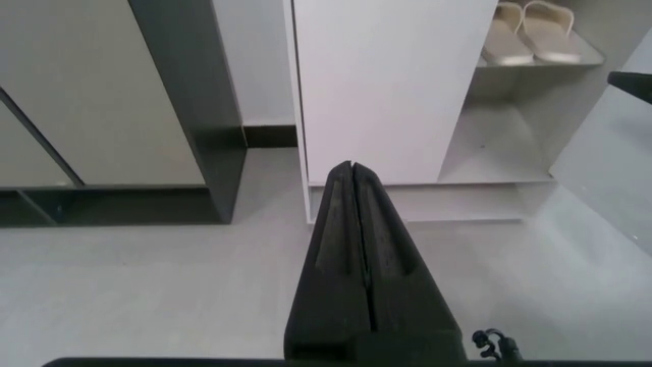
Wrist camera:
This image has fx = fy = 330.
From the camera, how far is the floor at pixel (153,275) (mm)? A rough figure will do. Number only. 719
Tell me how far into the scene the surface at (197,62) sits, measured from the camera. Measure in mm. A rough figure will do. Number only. 598
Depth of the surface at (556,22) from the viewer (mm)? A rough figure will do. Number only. 574
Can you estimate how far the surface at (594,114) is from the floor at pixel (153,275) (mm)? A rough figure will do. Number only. 894
